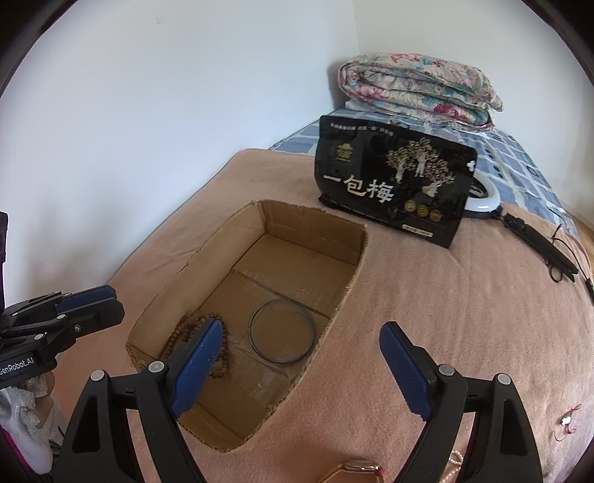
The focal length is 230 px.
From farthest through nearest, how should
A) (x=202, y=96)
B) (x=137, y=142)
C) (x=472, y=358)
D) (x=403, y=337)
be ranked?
(x=202, y=96) > (x=137, y=142) > (x=472, y=358) > (x=403, y=337)

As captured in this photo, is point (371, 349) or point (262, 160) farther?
point (262, 160)

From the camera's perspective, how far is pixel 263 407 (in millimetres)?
185

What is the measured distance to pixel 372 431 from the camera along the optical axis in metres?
0.158

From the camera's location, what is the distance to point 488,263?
0.840ft

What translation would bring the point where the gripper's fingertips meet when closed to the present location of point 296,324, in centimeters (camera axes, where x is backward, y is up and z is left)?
(-11.4, -3.7, 0.3)

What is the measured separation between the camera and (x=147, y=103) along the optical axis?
0.293 meters

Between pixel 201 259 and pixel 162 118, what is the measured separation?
1.099ft

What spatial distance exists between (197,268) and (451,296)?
31.8cm

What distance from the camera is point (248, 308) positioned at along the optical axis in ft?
0.866

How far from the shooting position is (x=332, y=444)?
6.14 inches

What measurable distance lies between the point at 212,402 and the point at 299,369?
0.329ft

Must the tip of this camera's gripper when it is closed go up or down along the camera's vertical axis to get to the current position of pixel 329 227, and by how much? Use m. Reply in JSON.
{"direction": "up", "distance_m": 0.073}

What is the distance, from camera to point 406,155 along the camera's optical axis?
258 mm

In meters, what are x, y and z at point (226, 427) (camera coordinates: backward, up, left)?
(-0.171, -0.167, 0.071)

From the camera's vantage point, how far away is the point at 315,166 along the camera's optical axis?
1.126 feet

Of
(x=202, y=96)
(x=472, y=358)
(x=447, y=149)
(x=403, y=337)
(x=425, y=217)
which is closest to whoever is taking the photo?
(x=403, y=337)

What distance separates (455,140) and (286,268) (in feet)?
2.652

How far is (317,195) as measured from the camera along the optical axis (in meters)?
0.406

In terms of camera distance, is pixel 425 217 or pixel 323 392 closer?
pixel 323 392

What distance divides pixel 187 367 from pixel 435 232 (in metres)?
0.325

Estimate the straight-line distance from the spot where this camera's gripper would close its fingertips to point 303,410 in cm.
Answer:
12.1

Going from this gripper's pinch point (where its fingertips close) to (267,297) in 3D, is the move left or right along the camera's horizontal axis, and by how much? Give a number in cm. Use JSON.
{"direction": "left", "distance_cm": 3.8}

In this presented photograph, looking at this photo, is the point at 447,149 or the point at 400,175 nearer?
the point at 447,149

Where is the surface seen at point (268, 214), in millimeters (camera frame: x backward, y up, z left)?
(-320, 61, 42)

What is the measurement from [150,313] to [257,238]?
18.8cm

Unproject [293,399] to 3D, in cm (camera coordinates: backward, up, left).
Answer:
(-19.2, -13.7, 0.5)
